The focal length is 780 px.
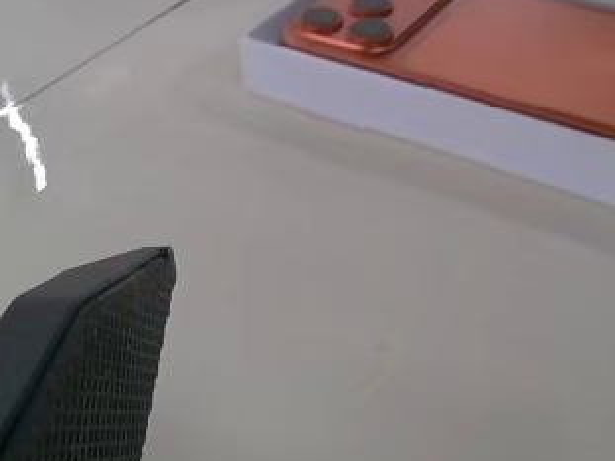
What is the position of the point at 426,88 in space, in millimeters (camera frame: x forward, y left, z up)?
(245, -38, 45)

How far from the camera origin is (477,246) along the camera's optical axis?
210 millimetres

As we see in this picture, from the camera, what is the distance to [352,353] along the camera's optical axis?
183 mm

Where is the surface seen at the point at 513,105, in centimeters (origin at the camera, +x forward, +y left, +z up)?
(23.1, -6.2, 3.8)

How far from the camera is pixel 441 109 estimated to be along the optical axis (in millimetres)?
237

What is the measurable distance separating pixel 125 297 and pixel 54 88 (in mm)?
219

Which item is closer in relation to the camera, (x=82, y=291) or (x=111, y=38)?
(x=82, y=291)

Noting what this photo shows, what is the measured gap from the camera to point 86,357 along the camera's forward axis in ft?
0.25

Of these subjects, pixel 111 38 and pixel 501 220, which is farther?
pixel 111 38

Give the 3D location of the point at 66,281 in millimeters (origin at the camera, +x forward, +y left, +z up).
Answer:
(84, 25, -5)

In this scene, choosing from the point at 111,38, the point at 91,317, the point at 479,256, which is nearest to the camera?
the point at 91,317

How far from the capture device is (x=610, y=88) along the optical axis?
0.23 meters

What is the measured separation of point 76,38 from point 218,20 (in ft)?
0.18

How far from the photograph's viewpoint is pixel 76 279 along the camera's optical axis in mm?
85

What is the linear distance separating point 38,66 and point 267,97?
3.63 inches

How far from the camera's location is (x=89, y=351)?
76 millimetres

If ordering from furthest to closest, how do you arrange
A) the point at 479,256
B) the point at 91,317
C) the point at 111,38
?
the point at 111,38 > the point at 479,256 > the point at 91,317

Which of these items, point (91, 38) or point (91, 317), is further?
point (91, 38)

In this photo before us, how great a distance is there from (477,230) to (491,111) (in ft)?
0.13

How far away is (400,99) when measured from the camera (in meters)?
0.24

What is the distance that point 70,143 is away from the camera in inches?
10.20

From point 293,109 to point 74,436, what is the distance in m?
0.20
